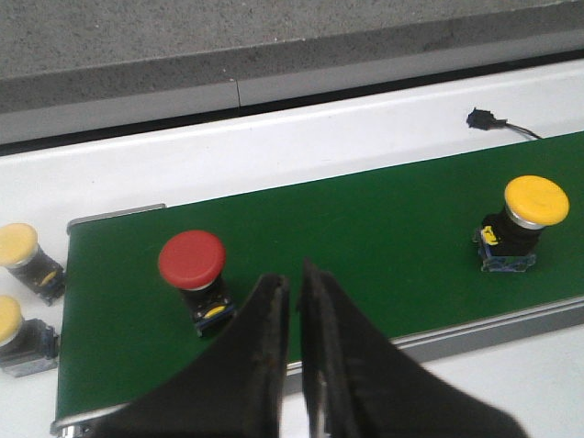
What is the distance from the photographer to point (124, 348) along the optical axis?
31.0 centimetres

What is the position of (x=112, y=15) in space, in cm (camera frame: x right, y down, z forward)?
(-19.8, -22.5, 49.1)

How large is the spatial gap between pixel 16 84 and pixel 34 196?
0.111 meters

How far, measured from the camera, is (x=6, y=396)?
0.358 metres

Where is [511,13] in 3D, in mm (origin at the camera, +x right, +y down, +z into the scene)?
(244, -229, 495)

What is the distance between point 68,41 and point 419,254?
406 millimetres

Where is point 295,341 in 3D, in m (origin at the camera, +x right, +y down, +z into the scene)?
(0.002, 0.086, 0.324)

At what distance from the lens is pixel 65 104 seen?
47.0 centimetres

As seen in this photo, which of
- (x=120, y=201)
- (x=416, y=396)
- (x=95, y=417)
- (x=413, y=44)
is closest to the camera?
(x=416, y=396)

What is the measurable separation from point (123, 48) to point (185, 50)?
0.063 meters

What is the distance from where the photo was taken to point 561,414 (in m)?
0.347

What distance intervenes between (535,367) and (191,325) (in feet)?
0.893

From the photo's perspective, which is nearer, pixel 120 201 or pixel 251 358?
pixel 251 358

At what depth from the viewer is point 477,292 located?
1.082 feet

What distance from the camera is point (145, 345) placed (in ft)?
1.022

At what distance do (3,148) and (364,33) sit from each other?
41.9 cm

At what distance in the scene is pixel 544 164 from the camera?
1.300ft

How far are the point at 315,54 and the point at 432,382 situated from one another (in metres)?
0.465

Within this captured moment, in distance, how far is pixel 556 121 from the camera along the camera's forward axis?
527mm

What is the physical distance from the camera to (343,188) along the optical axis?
38.6 cm

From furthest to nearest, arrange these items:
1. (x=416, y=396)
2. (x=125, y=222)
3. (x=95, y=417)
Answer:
1. (x=125, y=222)
2. (x=95, y=417)
3. (x=416, y=396)

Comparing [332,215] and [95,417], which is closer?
[95,417]

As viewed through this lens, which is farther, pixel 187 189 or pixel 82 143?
pixel 82 143
